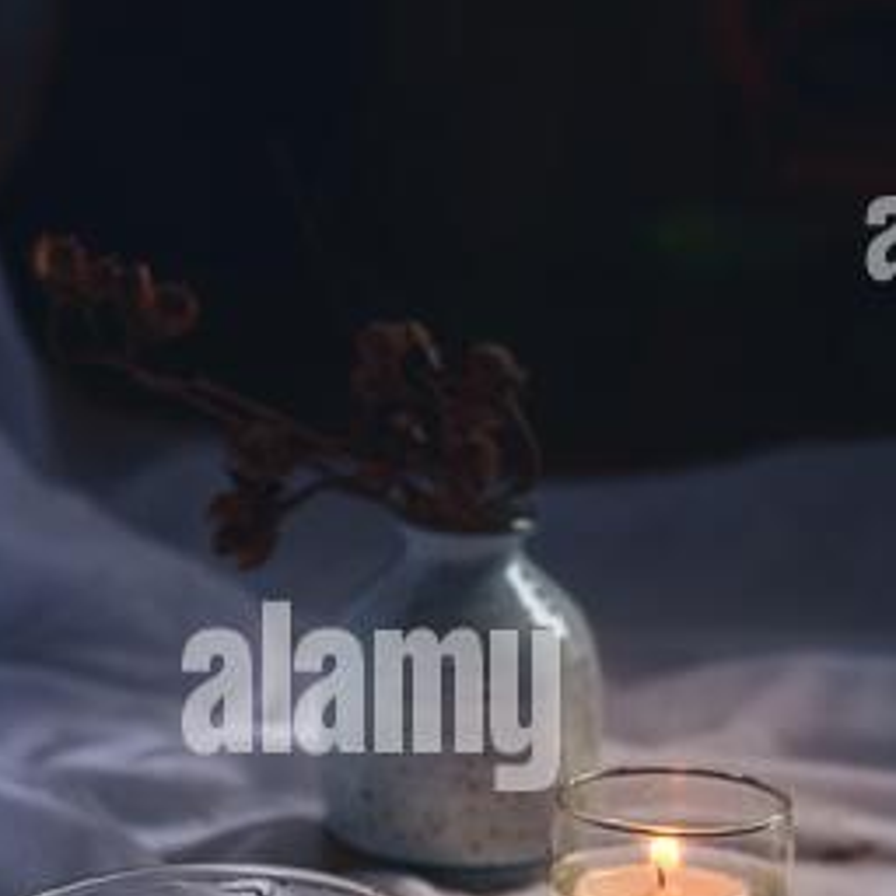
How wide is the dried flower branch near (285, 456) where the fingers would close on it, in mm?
I'd estimate 80 mm.

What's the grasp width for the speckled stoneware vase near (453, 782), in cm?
Approximately 8.1 cm.

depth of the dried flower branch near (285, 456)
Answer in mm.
1287 mm or so.

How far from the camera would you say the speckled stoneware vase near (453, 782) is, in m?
That's 1.281 m.

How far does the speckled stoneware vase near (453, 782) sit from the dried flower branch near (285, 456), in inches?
4.3 in

